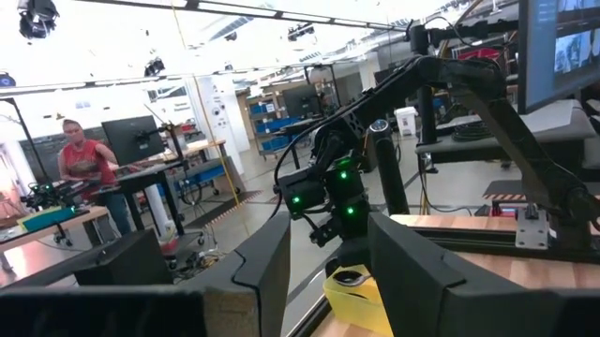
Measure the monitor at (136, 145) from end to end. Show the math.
Actual size ≈ 41.0 cm
Endpoints: (127, 119), (141, 160)
Size in pixels = √((141 - 127)² + (160 - 119)²) = 43 px
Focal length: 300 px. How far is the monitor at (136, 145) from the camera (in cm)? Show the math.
Depth = focal length · actual size / size in pixels = 300 · 41.0 / 43 = 286.0 cm
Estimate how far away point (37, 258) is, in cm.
250.5
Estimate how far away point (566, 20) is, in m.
0.75
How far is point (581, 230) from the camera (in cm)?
52.8
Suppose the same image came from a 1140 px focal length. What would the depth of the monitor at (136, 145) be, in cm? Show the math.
Depth = focal length · actual size / size in pixels = 1140 · 41.0 / 43 = 1087.0 cm
